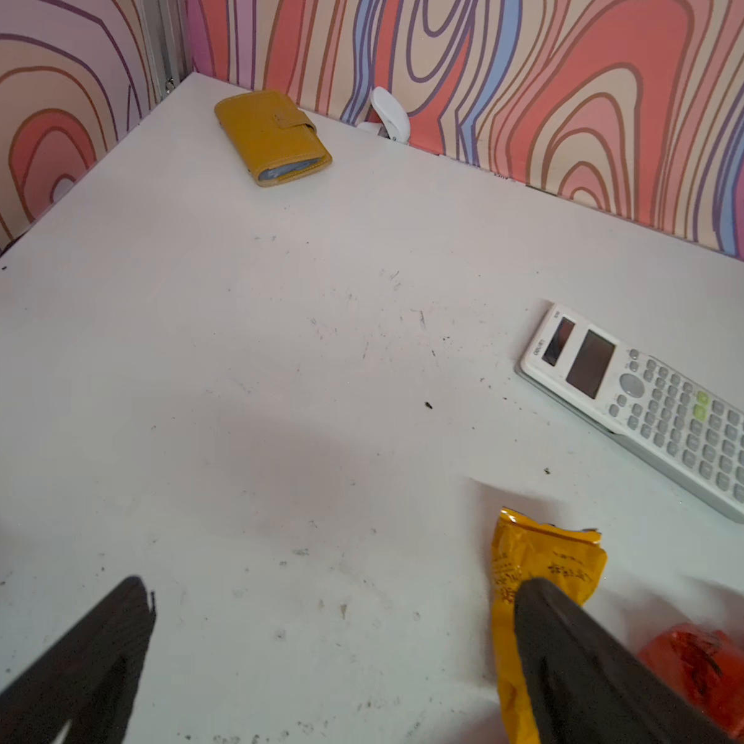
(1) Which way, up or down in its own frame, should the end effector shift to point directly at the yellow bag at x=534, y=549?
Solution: down
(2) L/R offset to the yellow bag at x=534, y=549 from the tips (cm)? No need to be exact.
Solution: right: 10 centimeters
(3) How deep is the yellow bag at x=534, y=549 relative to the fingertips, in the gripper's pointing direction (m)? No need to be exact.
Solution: 0.09 meters
